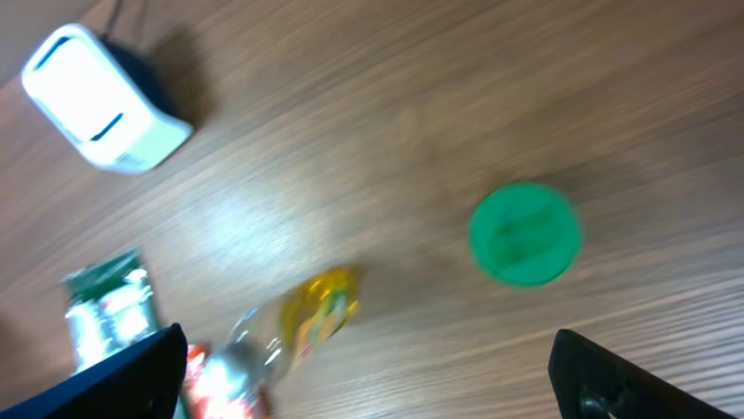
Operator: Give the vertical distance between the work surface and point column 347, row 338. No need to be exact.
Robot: 0.00 metres.
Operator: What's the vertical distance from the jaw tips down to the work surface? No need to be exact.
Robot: 0.24 metres.
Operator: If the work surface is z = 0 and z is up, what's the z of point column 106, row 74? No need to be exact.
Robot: 0.07 metres.
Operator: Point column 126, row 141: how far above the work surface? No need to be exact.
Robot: 0.05 metres.
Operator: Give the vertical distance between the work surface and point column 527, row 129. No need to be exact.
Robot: 0.00 metres.
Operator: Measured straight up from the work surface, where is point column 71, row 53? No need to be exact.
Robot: 0.08 metres.
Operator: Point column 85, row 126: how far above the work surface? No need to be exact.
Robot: 0.07 metres.
